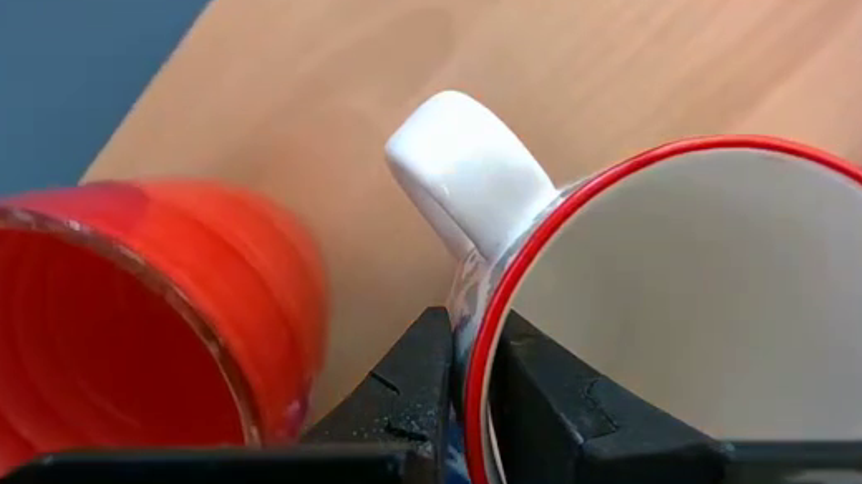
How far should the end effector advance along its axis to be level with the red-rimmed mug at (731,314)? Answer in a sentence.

The axial distance from the jaws to the red-rimmed mug at (731,314) is 1.1 centimeters.

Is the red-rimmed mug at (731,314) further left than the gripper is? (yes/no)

no

